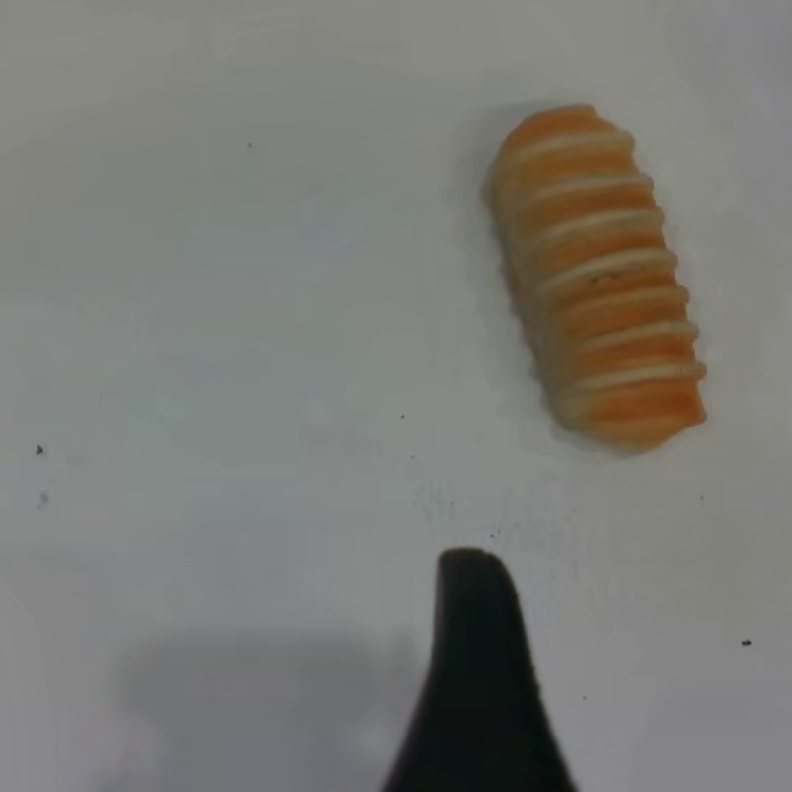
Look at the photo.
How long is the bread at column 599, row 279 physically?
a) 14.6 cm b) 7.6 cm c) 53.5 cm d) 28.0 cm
a)
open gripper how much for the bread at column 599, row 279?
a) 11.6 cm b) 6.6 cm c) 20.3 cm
b)
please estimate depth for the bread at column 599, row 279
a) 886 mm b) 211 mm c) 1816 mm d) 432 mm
d)
